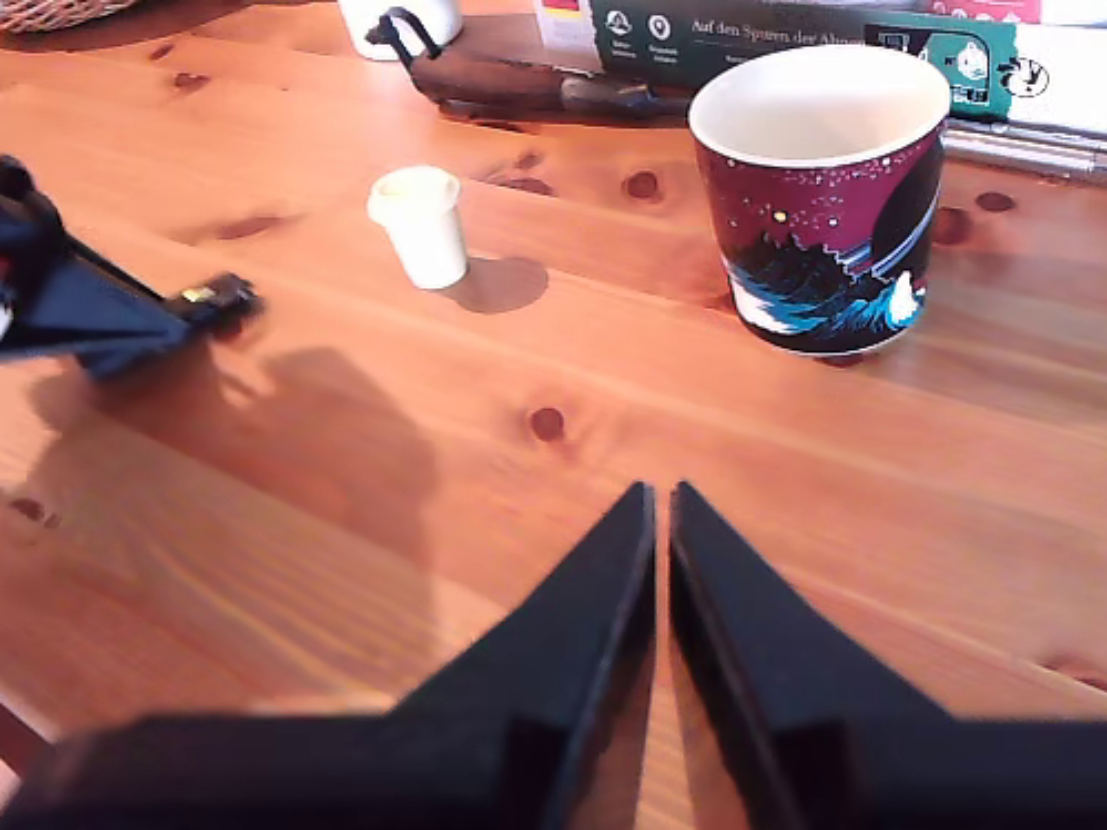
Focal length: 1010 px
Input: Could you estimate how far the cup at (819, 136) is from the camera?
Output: about 14.4 inches
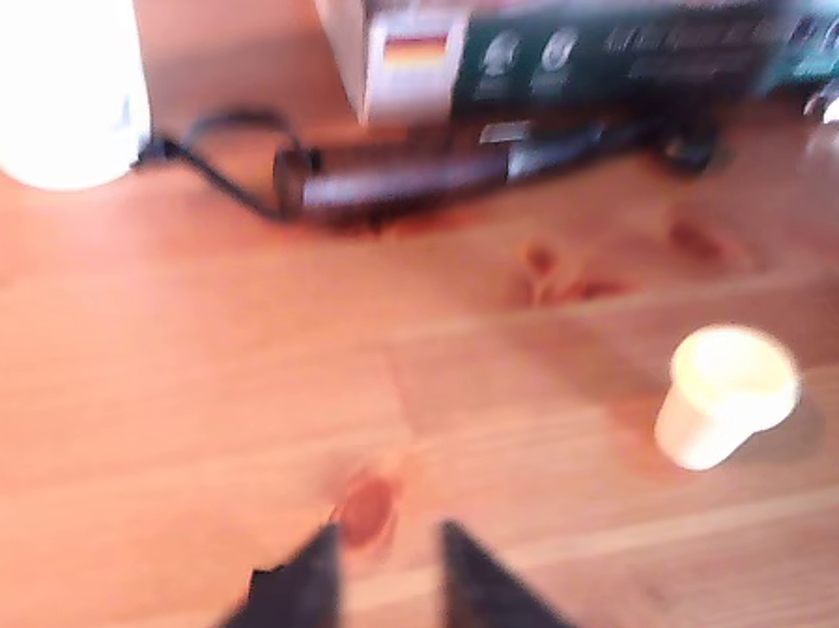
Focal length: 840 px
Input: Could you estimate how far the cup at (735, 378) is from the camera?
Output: about 10.6 inches
